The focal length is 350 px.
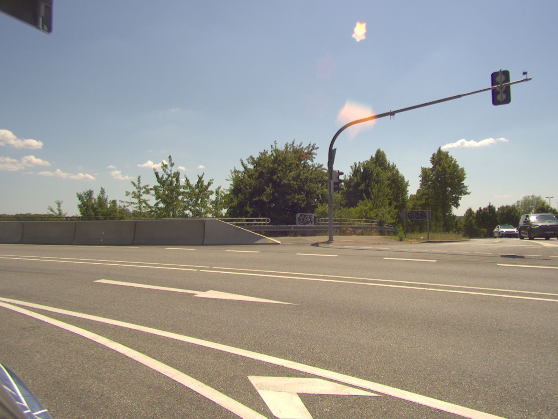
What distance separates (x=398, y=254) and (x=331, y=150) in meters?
7.24

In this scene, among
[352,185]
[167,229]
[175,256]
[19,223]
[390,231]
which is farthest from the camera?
[352,185]

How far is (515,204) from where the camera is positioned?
77.6 metres

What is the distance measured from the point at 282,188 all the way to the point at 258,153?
18.1ft

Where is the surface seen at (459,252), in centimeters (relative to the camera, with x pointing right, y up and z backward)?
(624, -146, -1187)

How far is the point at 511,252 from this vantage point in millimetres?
12032

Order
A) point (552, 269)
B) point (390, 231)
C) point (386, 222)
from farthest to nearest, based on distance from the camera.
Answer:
point (390, 231), point (386, 222), point (552, 269)

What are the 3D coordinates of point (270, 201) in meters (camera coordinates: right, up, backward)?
(-0.55, 0.49, -21.97)

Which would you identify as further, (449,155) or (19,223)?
(449,155)

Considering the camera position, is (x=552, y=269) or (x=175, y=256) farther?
(x=175, y=256)

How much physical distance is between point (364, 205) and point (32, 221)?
23209 mm

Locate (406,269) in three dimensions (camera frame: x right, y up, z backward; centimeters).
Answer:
(309, -142, -837)

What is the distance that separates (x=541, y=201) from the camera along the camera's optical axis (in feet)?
244

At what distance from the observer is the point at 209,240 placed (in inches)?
623

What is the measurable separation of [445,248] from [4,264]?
15.3 meters

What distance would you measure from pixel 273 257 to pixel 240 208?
12137mm

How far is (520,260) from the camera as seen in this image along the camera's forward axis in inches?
385

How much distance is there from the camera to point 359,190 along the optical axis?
32006 millimetres

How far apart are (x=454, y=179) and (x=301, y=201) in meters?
18.3

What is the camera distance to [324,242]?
1654 cm

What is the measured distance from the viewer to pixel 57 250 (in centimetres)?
1488

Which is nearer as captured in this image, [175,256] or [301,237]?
[175,256]

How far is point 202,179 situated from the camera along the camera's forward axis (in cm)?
2369
